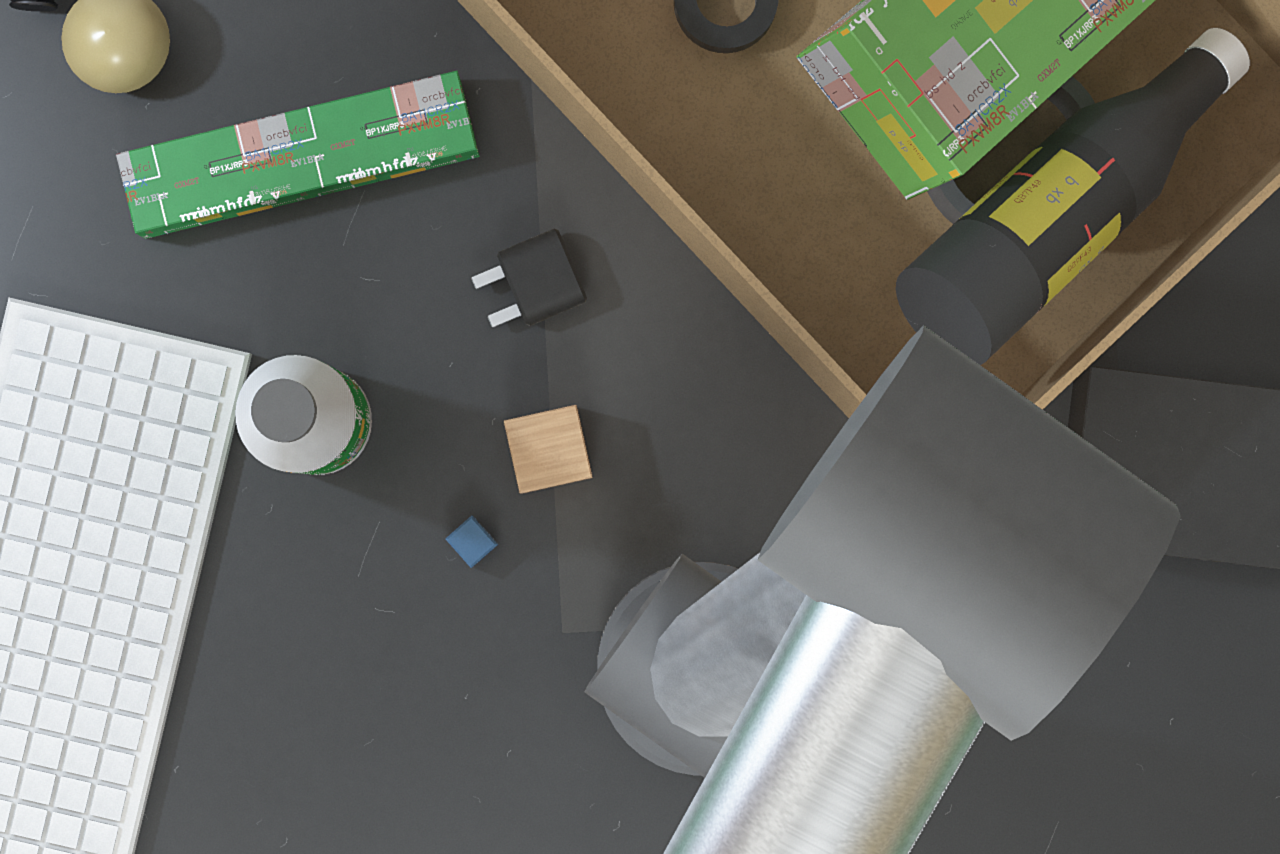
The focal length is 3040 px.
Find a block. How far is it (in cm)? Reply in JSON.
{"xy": [471, 541], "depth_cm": 159.0}
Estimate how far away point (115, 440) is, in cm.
159.1
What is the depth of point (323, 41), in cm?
161.5
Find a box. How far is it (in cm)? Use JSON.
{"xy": [297, 155], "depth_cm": 157.8}
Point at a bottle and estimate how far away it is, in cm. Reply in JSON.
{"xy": [303, 416], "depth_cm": 143.4}
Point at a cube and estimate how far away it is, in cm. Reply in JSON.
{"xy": [548, 449], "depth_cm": 157.2}
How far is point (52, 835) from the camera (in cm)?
158.6
